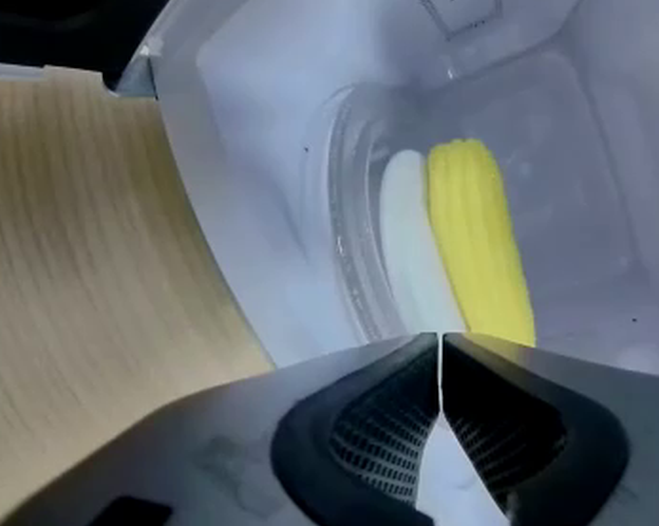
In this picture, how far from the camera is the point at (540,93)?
Its depth is about 7.1 in.
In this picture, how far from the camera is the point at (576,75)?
Its depth is about 6.1 in.
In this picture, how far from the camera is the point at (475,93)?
Its depth is about 8.0 in.
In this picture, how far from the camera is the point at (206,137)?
Its depth is about 3.8 in.
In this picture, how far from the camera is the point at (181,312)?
Its depth is about 4.8 in.
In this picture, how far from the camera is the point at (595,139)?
Its depth is about 6.8 in.
